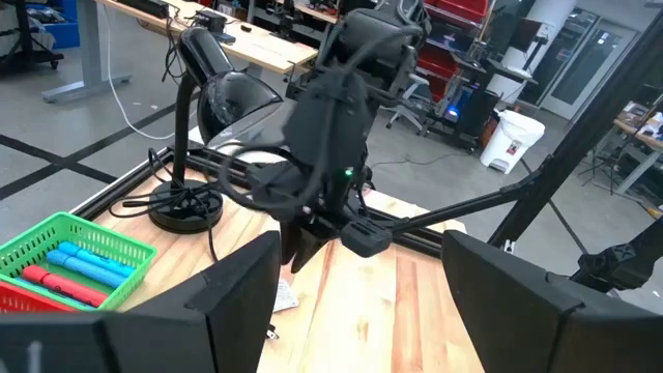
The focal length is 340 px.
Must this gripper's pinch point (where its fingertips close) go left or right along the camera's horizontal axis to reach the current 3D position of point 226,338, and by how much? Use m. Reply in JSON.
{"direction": "left", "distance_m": 0.031}

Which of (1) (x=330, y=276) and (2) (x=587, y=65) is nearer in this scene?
(1) (x=330, y=276)

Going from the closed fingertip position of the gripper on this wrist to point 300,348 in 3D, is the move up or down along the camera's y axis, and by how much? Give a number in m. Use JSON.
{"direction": "down", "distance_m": 0.209}

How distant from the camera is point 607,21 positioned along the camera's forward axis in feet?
14.58

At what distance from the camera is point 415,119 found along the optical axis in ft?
13.52

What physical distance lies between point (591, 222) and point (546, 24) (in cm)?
218.2

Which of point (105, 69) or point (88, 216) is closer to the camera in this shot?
point (88, 216)

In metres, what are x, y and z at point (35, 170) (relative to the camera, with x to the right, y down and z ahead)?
(-1.544, -0.099, 1.715)

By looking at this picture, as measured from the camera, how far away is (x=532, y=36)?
137.30 inches

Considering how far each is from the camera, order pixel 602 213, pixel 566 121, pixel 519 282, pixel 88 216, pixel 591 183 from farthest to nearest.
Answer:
pixel 566 121, pixel 591 183, pixel 602 213, pixel 88 216, pixel 519 282

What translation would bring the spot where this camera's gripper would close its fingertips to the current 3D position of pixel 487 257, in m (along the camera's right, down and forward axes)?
(0.028, -0.002, -0.026)

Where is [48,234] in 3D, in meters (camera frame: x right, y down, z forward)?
(-0.388, 0.061, 0.449)

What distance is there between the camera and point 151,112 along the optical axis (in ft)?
8.32

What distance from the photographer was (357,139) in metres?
0.26

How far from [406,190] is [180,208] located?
2.38 m

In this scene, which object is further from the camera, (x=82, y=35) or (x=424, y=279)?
(x=82, y=35)

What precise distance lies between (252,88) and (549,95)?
19.073 ft

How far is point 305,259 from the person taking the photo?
390 millimetres

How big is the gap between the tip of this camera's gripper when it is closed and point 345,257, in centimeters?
56.2

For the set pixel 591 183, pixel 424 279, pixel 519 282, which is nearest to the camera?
pixel 519 282

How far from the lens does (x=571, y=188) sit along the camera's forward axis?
13.594 feet

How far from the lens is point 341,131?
25.7 cm

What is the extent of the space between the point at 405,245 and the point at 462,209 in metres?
0.15

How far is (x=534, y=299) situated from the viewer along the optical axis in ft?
0.21

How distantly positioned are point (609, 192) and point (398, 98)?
5576 millimetres

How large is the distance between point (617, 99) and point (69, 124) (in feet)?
8.74

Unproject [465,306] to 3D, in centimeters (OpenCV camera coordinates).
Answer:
(3.6, 3.2, 9.2)
